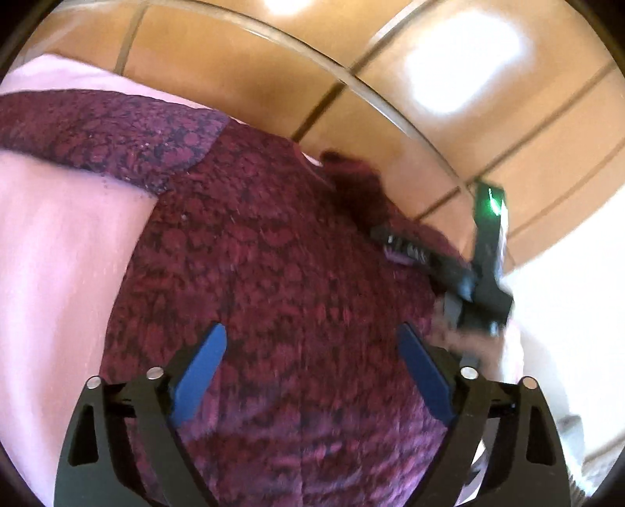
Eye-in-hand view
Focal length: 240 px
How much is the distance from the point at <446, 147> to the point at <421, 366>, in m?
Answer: 0.490
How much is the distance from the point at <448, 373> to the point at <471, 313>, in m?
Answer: 0.136
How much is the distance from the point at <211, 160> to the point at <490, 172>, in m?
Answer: 0.588
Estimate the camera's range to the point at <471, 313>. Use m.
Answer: 0.171
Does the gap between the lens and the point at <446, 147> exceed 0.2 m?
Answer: yes
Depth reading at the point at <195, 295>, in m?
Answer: 0.141
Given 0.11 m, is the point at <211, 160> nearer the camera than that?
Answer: no
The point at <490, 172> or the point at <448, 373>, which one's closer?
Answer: point at <448, 373>
